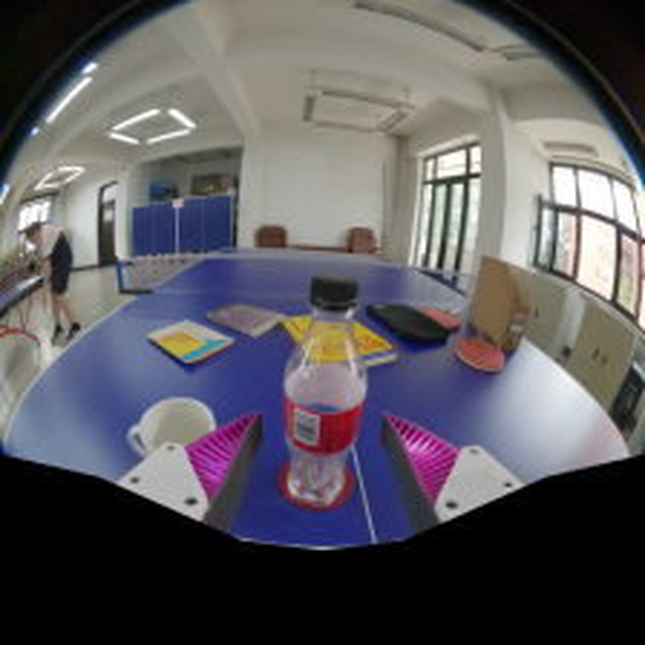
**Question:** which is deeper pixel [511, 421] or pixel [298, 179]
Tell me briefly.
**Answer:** Of pixel [511, 421] and pixel [298, 179], the camera is farther from pixel [298, 179].

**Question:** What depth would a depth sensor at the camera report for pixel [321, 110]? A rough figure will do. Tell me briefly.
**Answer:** The distance from the camera to pixel [321, 110] is 3.9 m.

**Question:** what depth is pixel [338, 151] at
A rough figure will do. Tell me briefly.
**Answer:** Looking through the camera, pixel [338, 151] is about 5.1 m away.

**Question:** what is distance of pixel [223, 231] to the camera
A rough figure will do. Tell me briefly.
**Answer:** Looking through the camera, pixel [223, 231] is about 5.4 m away.

